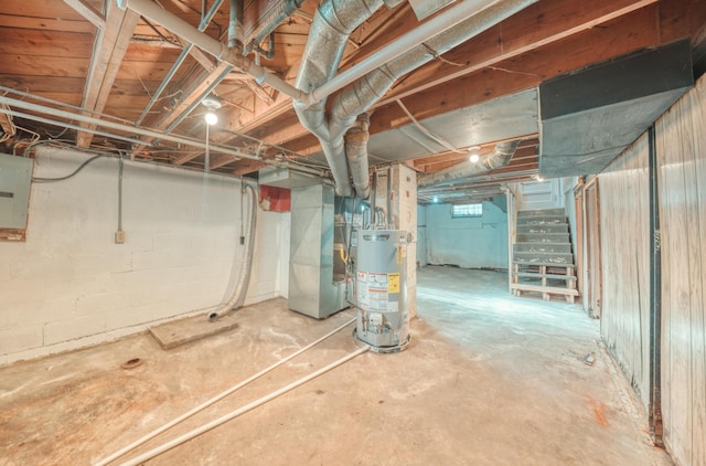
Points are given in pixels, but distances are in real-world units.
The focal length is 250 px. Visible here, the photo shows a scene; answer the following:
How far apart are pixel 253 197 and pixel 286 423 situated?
3.21 metres

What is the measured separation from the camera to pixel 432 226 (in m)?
8.88

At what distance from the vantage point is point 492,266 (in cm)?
773

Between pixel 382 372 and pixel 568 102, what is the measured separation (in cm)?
220

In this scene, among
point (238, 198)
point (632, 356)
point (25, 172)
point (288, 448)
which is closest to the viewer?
point (288, 448)

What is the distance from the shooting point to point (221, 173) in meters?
3.59

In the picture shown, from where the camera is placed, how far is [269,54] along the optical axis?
1.26 meters

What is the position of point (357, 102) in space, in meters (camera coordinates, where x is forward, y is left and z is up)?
(1.42, -0.03, 0.74)

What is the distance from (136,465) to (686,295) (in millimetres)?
2803

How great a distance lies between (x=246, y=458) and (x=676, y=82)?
8.90ft

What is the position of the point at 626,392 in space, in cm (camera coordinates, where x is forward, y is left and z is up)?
(182, -199, -116)

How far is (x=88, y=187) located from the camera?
2.61m

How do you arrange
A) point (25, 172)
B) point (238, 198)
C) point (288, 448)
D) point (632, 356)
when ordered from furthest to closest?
point (238, 198) → point (25, 172) → point (632, 356) → point (288, 448)

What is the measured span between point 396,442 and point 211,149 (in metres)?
2.78

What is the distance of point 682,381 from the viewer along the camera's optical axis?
47.8 inches

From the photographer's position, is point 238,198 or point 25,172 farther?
point 238,198

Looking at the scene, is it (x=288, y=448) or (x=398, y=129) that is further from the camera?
(x=398, y=129)

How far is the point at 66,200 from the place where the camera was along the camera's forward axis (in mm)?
2492

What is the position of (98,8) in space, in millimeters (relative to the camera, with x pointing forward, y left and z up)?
(1016, 1035, 914)

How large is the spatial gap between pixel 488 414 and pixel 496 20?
2084 mm

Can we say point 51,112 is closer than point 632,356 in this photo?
Yes

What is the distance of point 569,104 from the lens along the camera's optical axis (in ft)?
4.35

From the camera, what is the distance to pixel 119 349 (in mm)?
2488
